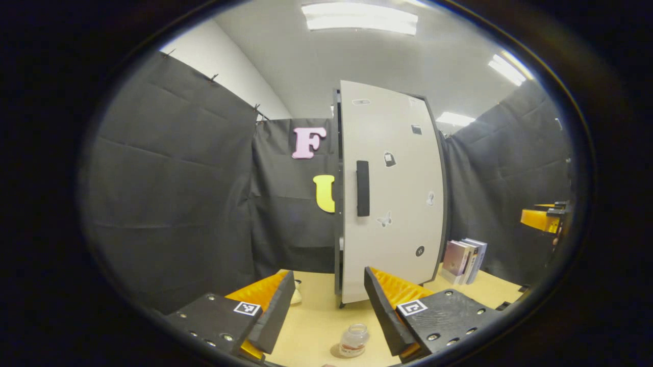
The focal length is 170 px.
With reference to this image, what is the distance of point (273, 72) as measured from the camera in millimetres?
2389

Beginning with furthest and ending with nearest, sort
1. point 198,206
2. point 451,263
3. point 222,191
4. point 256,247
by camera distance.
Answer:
point 256,247
point 222,191
point 198,206
point 451,263

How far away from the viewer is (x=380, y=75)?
82.19 inches

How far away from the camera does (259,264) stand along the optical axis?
109.4 cm

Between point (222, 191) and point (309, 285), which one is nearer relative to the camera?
point (309, 285)

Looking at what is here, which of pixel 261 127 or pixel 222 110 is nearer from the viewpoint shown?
pixel 222 110

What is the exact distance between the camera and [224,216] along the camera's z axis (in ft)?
3.022

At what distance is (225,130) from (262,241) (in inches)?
40.71

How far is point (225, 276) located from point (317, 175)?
112.1cm

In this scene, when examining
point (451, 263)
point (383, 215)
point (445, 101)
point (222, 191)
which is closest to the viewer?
point (383, 215)

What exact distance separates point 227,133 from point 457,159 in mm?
1995

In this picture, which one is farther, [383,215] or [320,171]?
[320,171]

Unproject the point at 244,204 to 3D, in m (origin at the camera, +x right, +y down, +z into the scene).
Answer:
(-0.621, 0.172, 1.137)

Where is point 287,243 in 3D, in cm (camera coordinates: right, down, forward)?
(-28.4, 49.9, 112.0)

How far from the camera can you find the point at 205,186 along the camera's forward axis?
2.685ft

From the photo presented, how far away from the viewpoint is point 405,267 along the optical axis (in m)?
0.422

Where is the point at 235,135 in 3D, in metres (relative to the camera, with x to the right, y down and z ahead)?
(-0.741, -0.464, 1.140)

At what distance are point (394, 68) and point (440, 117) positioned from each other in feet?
4.659

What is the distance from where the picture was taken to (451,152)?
1.162 m

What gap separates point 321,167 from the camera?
4.455ft

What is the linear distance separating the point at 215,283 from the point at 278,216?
2.420 ft

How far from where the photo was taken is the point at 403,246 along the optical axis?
1.408 feet

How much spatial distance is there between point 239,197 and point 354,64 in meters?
2.796
